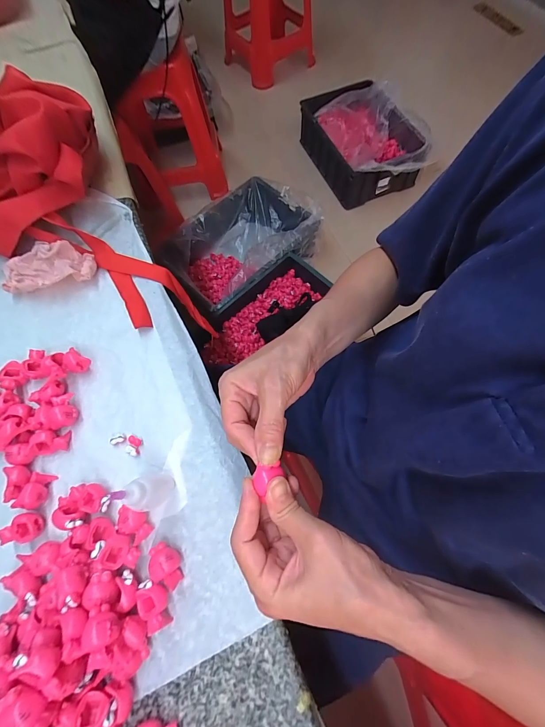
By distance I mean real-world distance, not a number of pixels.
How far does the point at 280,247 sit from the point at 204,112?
59.9cm

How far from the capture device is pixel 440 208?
0.268 m

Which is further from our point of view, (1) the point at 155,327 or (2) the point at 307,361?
(1) the point at 155,327

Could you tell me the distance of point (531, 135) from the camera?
18.8 centimetres

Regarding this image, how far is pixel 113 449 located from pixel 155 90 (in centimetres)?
116.4

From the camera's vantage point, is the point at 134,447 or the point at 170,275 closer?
the point at 134,447

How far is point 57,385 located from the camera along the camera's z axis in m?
0.325

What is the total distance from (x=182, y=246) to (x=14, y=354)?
78.1 centimetres

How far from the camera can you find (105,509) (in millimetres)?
286

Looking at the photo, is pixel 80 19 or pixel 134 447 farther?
pixel 80 19

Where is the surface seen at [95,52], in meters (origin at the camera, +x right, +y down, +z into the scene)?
(-0.510, -0.895, 0.892)

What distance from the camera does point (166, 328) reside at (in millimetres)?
363

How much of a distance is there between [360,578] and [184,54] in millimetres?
1341

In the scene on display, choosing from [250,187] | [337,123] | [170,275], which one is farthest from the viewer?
[337,123]

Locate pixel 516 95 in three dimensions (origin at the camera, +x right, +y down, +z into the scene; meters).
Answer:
(0.164, -0.179, 0.207)

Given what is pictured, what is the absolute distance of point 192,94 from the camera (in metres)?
0.997

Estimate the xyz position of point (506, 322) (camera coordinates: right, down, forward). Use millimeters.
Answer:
(137, -24, 182)

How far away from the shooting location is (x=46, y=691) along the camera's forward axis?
0.207 meters

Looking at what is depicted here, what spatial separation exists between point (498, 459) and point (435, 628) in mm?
108

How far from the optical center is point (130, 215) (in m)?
0.425

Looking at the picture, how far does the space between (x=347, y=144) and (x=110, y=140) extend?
106.6 centimetres

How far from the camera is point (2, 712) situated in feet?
0.646

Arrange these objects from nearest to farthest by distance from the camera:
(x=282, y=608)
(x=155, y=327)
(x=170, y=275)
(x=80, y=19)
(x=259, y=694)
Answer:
(x=282, y=608) < (x=259, y=694) < (x=155, y=327) < (x=170, y=275) < (x=80, y=19)
